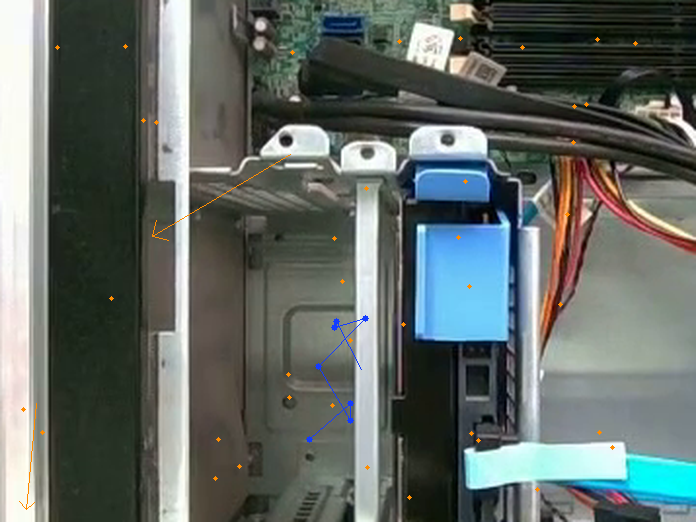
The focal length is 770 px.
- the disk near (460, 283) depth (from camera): 6.7 inches.
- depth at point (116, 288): 6.3 inches.
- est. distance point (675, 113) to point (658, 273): 2.9 inches.
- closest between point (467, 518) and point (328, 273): Point (467, 518).
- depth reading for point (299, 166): 7.5 inches.
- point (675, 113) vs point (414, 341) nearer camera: Point (414, 341).
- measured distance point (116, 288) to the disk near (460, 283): 2.8 inches.
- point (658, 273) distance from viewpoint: 12.5 inches.
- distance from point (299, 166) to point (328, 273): 5.5 inches.
